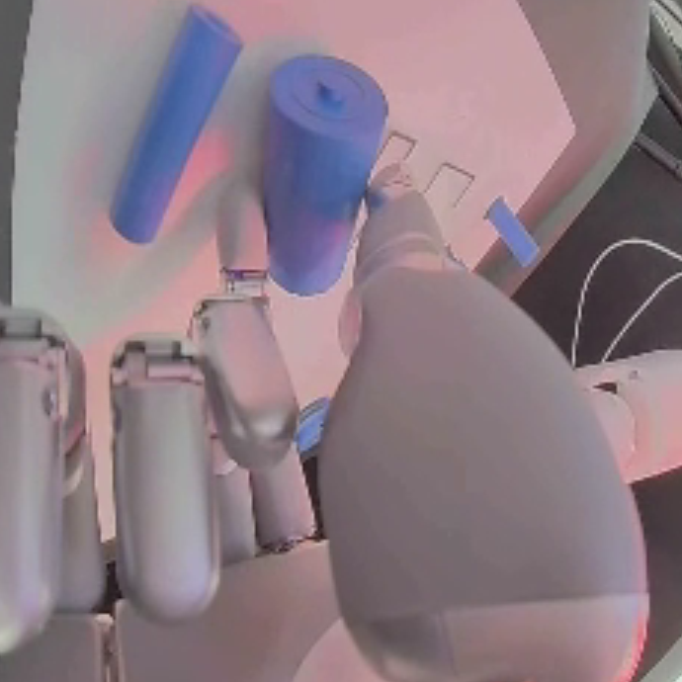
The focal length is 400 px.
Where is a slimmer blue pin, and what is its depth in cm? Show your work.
Location: (179, 128)
Edge pixels: (123, 234), (220, 18)
Apparent size = √((220 - 123)² + (234 - 18)²) = 237 px
True size ≈ 5.0 cm
Distance from the camera = focal length · true size / apparent size = 400 · 5.0 / 237 = 8.4 cm
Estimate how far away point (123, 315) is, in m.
0.137
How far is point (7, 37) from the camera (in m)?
0.062
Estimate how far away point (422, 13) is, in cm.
12.2
